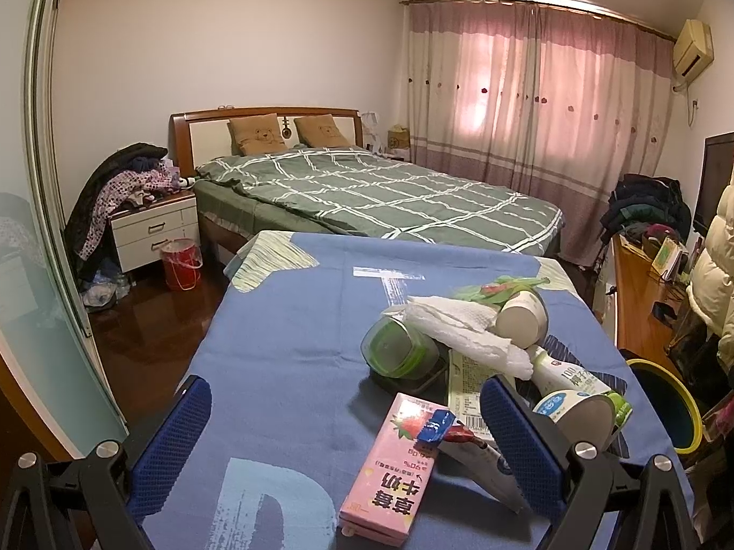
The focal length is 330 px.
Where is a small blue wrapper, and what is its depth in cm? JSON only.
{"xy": [433, 427], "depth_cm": 23.1}
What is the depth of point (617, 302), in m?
0.91
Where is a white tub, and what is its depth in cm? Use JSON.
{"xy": [585, 414], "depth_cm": 20.1}
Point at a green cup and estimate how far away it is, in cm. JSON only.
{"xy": [398, 347], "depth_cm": 29.1}
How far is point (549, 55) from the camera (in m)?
2.00
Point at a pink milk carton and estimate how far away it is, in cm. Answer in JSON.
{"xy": [390, 467], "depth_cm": 21.0}
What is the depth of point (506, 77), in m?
2.42
